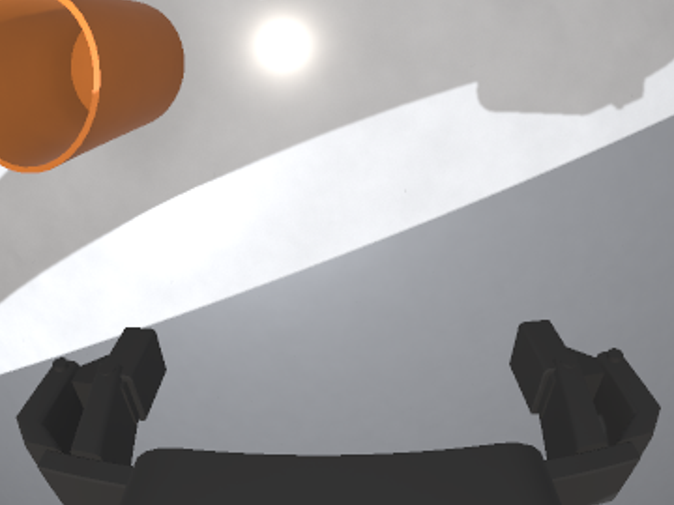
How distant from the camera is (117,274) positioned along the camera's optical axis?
31.8 centimetres

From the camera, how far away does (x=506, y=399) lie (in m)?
1.357

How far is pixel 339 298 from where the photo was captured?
119.4cm

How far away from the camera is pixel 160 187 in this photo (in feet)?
0.952

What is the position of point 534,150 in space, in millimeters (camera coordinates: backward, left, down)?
(-280, -129, -64)

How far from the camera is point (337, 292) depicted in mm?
1187

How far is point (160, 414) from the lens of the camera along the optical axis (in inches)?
54.70

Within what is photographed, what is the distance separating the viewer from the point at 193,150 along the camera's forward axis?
0.918 ft

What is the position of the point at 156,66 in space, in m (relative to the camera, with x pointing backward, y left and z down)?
(-0.213, 0.093, -0.094)

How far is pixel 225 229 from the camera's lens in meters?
0.302

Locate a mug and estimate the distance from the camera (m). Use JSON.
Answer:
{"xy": [51, 66], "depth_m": 0.228}
